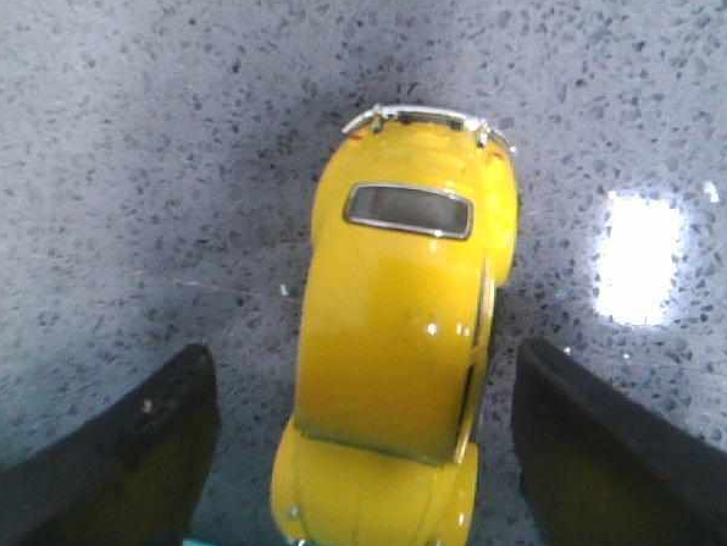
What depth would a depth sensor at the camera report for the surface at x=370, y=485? 4.7 inches
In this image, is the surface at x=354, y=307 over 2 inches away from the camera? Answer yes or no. Yes
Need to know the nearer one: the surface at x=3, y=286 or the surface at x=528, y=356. The surface at x=528, y=356
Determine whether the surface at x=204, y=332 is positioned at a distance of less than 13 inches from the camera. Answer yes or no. Yes
